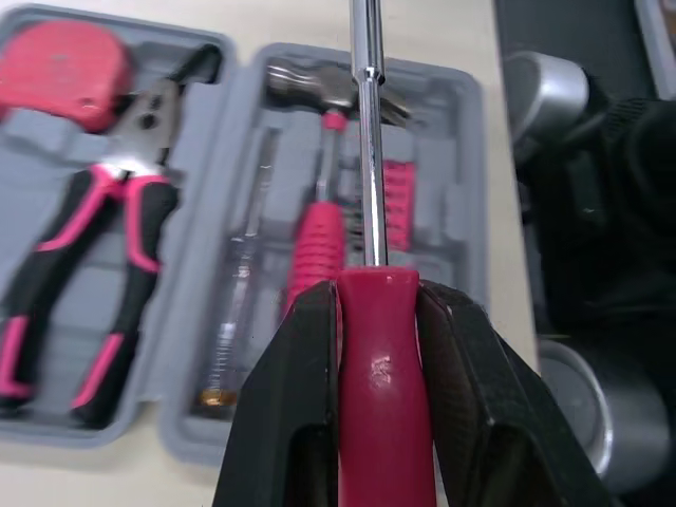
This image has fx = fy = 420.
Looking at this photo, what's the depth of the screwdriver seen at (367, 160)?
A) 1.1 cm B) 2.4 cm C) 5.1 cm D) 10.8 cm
D
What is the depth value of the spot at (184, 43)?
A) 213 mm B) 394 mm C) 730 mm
A
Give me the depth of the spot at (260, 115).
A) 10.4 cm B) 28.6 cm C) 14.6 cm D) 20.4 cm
D
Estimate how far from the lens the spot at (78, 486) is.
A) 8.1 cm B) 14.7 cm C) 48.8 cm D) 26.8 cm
B
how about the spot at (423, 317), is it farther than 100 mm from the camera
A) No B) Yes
A
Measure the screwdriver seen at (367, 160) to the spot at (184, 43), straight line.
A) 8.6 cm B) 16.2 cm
B
